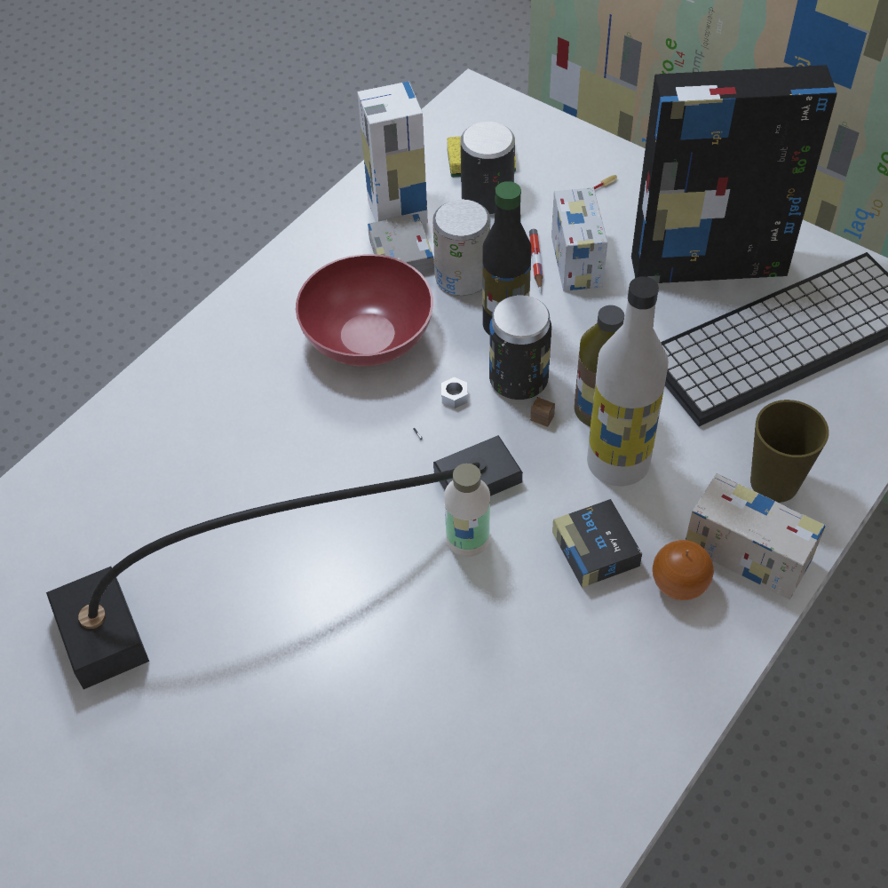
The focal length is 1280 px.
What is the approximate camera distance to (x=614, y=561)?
1425mm

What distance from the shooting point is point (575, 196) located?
66.61 inches

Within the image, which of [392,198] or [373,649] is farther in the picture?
[392,198]

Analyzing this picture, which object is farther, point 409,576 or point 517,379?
point 517,379

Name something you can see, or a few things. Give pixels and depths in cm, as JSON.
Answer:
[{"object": "marker", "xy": [536, 257], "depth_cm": 172.8}, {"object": "box", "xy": [393, 152], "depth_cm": 167.2}]

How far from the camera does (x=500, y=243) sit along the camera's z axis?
153.4 centimetres

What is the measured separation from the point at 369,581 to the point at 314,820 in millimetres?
280

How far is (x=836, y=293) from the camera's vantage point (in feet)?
5.478

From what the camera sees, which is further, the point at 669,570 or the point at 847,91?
the point at 847,91

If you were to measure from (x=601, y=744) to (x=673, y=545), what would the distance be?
0.231 m

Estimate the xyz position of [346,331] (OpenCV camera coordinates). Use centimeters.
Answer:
(-12.7, -14.6, 166.9)

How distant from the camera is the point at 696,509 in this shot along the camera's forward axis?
1409 mm

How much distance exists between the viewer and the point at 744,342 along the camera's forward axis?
1624 millimetres

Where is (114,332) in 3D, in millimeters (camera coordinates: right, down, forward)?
(-682, -231, 2660)

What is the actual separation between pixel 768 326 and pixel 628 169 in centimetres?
35.1

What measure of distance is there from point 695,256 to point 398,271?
0.388 metres

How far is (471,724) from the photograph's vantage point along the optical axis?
4.415ft

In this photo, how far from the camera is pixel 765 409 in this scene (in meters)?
1.447
